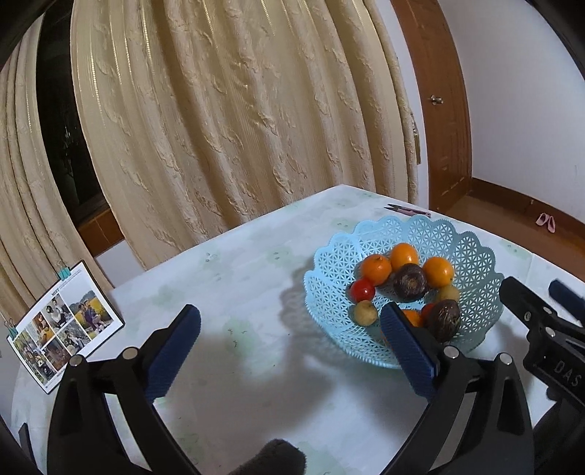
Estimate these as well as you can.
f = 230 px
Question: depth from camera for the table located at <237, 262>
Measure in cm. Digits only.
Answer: 39

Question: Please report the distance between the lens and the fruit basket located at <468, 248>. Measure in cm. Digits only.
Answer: 21

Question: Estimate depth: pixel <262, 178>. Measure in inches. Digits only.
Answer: 27

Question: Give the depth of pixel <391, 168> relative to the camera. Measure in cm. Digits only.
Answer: 84

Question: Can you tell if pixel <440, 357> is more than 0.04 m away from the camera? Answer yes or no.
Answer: yes

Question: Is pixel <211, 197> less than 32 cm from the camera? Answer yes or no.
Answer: no

